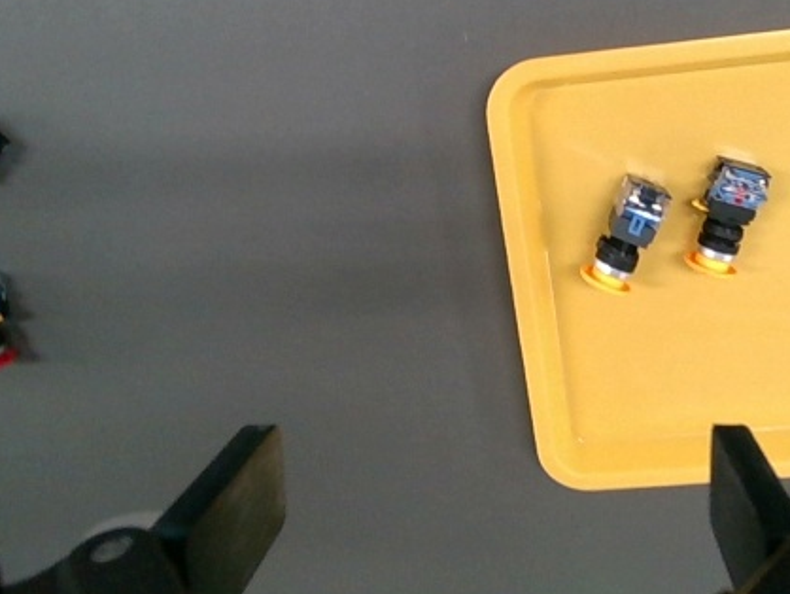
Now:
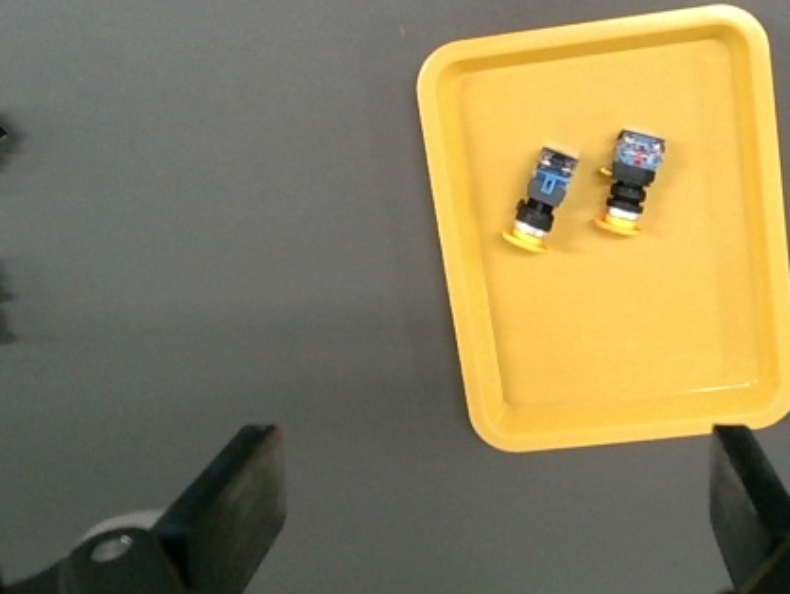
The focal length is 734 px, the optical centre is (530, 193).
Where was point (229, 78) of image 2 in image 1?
[263, 87]
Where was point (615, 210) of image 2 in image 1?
[708, 251]
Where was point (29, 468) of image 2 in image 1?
[64, 486]
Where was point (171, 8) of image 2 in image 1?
[191, 4]
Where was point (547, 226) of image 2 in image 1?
[631, 266]
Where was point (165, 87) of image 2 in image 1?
[189, 96]
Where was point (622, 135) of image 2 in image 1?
[721, 167]
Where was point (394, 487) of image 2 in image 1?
[451, 513]
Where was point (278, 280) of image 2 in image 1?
[325, 308]
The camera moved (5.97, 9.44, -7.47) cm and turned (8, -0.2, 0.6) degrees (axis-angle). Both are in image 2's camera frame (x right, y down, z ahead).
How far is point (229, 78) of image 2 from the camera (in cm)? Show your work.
Match in image 1: (263, 87)
Lens distortion: small
Without the rotation = (263, 87) rotated by (-8, 0.2, -0.6) degrees = (268, 193)
Shift in y = 193 - 78 = 115 px
Pixels from centre = 193 - 193 = 0 px
Depth = (focal length * move down - pixels from centre * move ahead) / shift = (734 * 9.44 - 0 * (-7.47)) / 115 = (6928.96 - 0) / 115 = 6928.96 / 115 = 60.3 cm
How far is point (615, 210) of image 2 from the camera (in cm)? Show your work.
Match in image 1: (708, 251)
Lens distortion: small
Without the rotation = (708, 251) rotated by (-8, 0.2, -0.6) degrees = (716, 354)
Shift in y = 354 - 210 = 144 px
Pixels from centre = 354 - 193 = 161 px
Depth = (focal length * move down - pixels from centre * move ahead) / shift = (734 * 9.44 - 161 * (-7.47)) / 144 = (6928.96 - (-1202.67)) / 144 = 8131.63 / 144 = 56.5 cm
